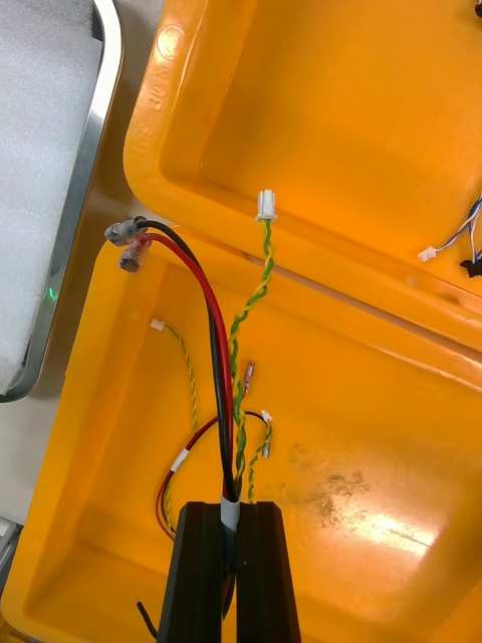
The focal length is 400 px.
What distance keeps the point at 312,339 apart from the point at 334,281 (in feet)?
0.267

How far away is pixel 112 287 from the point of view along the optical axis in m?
0.187

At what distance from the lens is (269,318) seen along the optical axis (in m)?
0.250

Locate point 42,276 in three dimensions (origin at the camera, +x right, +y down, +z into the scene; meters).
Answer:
(-0.121, -0.028, 0.252)

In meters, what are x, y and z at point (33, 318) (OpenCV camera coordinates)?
(-0.131, -0.001, 0.259)

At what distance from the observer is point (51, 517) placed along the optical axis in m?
0.239

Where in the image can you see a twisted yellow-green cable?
(249, 304)

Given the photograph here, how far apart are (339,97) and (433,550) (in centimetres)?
31.4

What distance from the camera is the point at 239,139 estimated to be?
220 mm

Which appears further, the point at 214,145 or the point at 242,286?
the point at 214,145

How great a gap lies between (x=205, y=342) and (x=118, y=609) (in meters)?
0.219

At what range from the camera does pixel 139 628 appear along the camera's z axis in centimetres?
29.1

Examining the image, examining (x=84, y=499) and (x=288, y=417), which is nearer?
(x=288, y=417)

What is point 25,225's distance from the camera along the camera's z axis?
244 millimetres

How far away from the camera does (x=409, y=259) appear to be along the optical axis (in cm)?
22.9

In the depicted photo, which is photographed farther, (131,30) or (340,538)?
(340,538)

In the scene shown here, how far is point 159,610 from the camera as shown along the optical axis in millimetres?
308

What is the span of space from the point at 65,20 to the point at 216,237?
0.152 metres
